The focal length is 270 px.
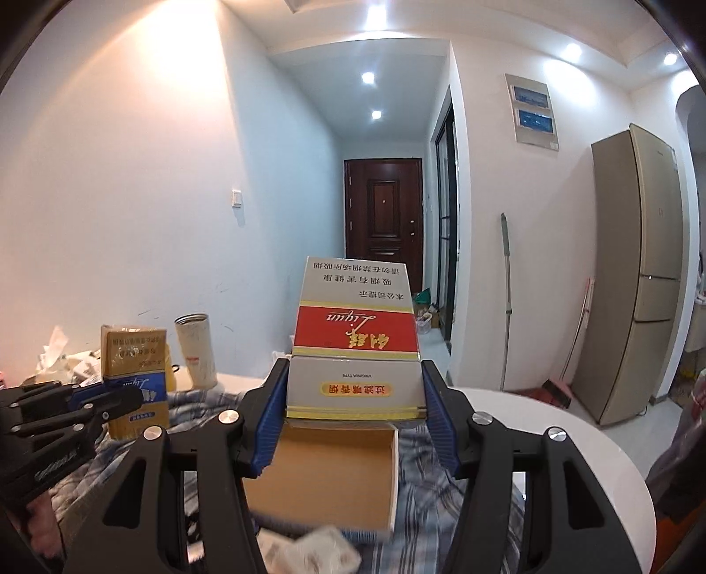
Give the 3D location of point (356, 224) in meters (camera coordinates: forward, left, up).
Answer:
(4.124, -0.078, 1.095)

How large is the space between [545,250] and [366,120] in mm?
2643

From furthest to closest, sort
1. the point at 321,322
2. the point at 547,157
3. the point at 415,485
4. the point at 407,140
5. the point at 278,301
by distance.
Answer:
the point at 407,140, the point at 278,301, the point at 547,157, the point at 415,485, the point at 321,322

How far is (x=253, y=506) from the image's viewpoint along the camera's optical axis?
0.26m

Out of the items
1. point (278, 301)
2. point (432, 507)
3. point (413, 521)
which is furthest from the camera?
point (278, 301)

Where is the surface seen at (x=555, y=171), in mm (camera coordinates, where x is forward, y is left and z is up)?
(1163, -1229, 741)

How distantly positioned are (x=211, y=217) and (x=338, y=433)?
113.6 cm

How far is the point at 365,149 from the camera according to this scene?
376.6 centimetres

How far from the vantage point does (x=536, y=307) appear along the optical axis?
1.36 metres

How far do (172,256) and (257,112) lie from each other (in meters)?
1.10

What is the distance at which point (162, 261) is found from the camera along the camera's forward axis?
842 mm

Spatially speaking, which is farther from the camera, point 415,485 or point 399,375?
point 415,485

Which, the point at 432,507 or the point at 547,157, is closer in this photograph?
the point at 432,507

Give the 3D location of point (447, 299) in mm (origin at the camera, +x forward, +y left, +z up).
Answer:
(2552, -942, -40)

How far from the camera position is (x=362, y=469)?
335 millimetres

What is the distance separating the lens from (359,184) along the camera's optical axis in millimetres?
3963

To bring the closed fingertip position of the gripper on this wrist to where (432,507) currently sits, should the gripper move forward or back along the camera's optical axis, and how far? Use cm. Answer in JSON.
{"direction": "forward", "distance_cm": 12.0}

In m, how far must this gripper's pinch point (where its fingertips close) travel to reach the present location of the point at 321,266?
0.06

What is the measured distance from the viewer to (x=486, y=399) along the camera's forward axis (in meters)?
0.49

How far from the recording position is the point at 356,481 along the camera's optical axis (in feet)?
1.03

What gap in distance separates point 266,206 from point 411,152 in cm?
294.8

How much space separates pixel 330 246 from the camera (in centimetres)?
336.5

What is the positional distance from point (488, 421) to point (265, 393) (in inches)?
3.01

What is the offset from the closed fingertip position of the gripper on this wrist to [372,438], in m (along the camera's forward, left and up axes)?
(0.249, -0.031, -0.186)

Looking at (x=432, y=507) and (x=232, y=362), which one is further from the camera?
(x=232, y=362)

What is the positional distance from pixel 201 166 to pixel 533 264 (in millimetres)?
1815

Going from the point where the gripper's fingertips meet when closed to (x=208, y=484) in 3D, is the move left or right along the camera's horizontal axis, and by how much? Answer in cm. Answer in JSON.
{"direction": "left", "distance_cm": 3.5}
